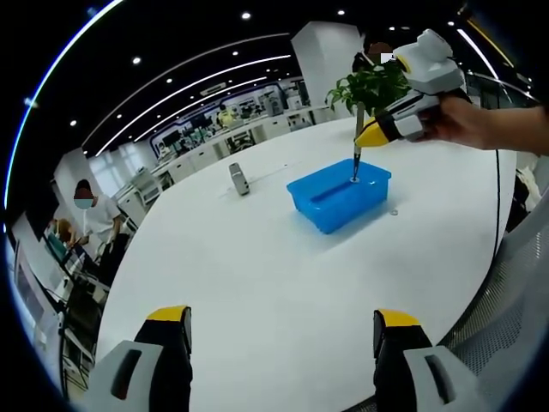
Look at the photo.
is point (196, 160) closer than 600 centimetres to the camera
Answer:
Yes.
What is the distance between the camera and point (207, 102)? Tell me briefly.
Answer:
About 419.5 centimetres from the camera.
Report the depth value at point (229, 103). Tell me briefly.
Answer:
That's 434.6 centimetres.
